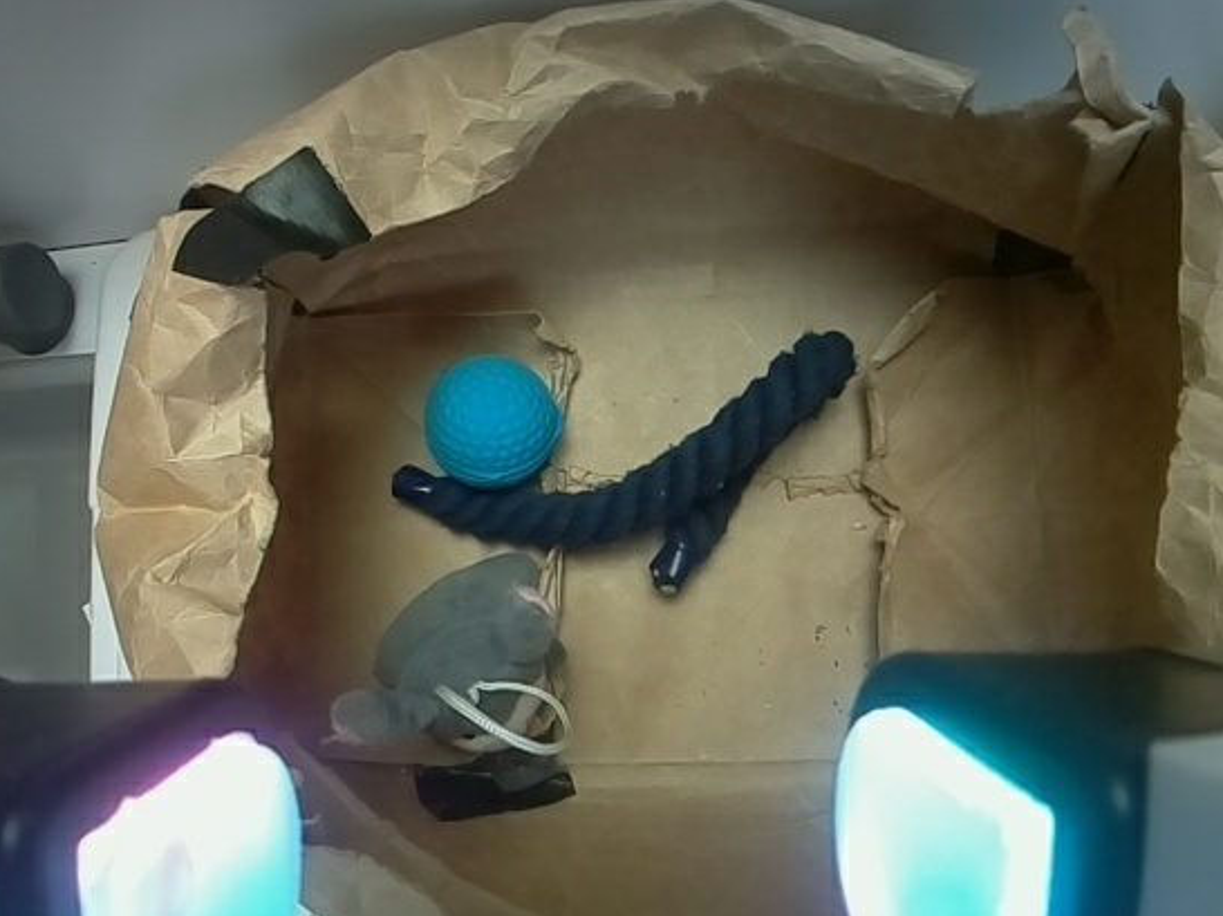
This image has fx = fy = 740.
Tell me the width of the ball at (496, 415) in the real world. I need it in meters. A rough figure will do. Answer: 0.04 m
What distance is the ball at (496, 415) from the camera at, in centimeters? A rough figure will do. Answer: 22 cm
